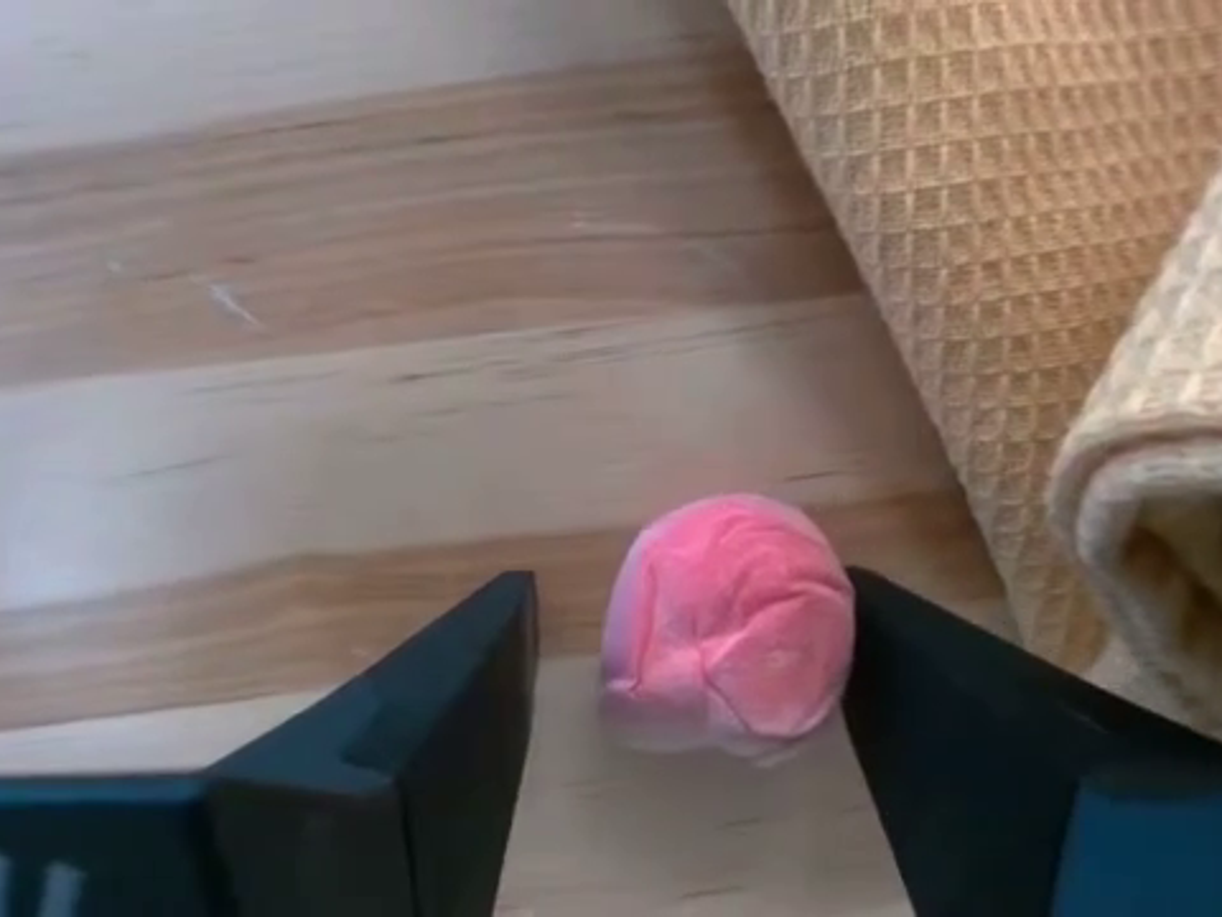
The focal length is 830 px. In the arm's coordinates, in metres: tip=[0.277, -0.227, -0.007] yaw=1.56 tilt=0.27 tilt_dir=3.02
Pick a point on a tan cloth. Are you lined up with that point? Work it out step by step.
Tan cloth: at (1017, 126)
Where the gripper would land: (701, 607)
Error right in the picture: about 0.033 m
Error up in the picture: about 0.058 m
Picture right, in the arm's axes = (cos(yaw), sin(yaw)) = (cos(1.56), sin(1.56)) = (0.011, 1.000)
Picture up, in the arm's axes = (-sin(yaw), cos(yaw)) = (-1.000, 0.011)
Move = error right * picture right + error up * picture up = 0.033 * (0.011, 1.000) + 0.058 * (-1.000, 0.011) = (-0.058, 0.034) m
Goal = tip + move = (0.277, -0.227) + (-0.058, 0.034) = (0.219, -0.193) m
Length of the move = sqrt((-0.058)^2 + 0.034^2) = 0.067 m
Lined up (within 0.02 m)? 0.067 >= 0.02, so no
